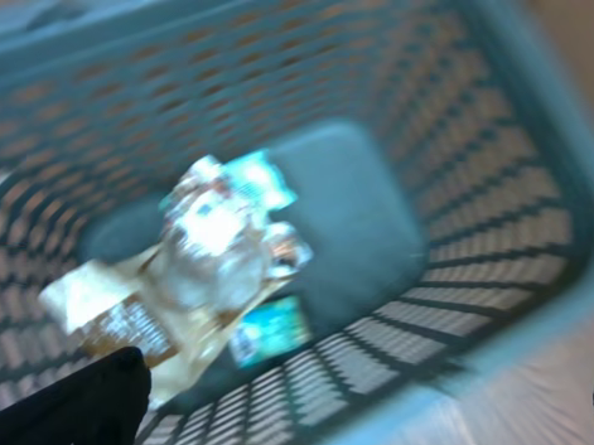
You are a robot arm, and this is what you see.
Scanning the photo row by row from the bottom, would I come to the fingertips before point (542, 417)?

no

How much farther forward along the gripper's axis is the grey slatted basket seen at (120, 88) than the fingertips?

225 mm

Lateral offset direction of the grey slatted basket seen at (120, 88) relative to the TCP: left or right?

left

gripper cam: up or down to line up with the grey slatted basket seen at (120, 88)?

up

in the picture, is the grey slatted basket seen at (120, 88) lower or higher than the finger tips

higher

